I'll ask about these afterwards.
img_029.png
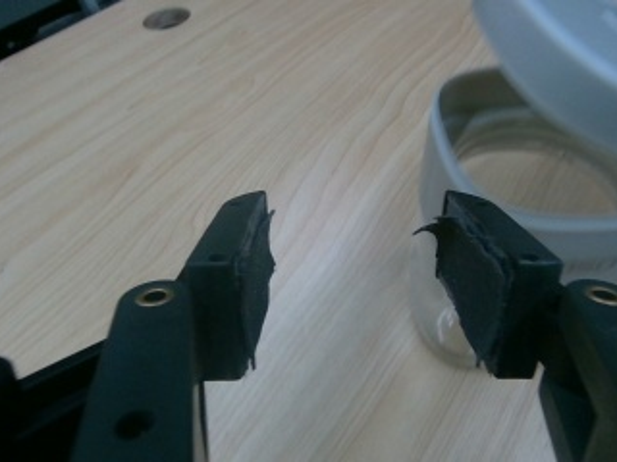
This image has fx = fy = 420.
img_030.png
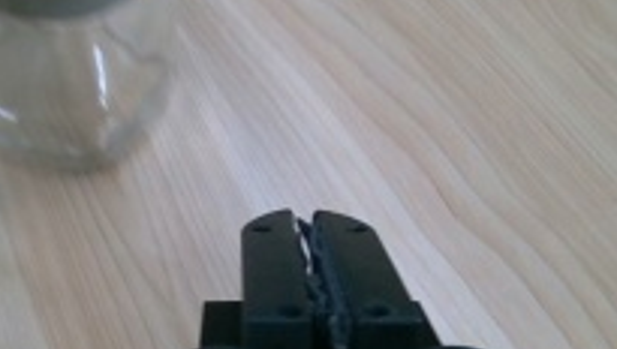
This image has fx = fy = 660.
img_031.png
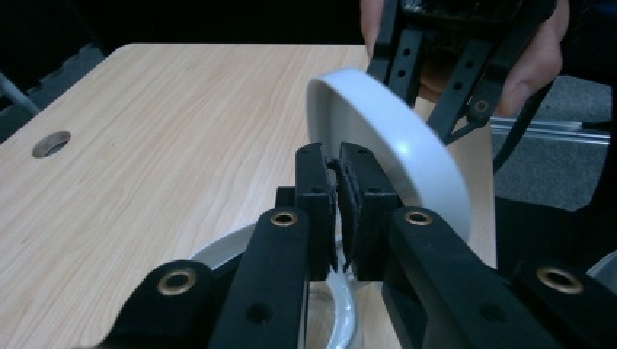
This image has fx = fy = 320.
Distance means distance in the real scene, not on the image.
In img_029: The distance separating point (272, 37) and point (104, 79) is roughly 15.5 cm.
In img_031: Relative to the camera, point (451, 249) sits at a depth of 6.5 cm.
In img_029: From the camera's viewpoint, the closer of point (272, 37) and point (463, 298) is point (463, 298).
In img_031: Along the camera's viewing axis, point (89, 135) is 40.8 cm out.
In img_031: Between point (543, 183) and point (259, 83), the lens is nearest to point (259, 83).
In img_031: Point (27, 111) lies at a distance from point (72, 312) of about 151.4 cm.
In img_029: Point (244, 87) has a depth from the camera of 34.6 cm.
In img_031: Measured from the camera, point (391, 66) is 16.2 cm away.
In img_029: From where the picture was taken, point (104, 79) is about 37.6 cm away.
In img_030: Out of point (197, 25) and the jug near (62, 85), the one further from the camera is point (197, 25).
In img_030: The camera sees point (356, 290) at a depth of 8.4 cm.
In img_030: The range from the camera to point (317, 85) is 26.8 cm.
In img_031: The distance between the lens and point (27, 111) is 132.8 cm.
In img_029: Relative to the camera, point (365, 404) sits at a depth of 18.3 cm.
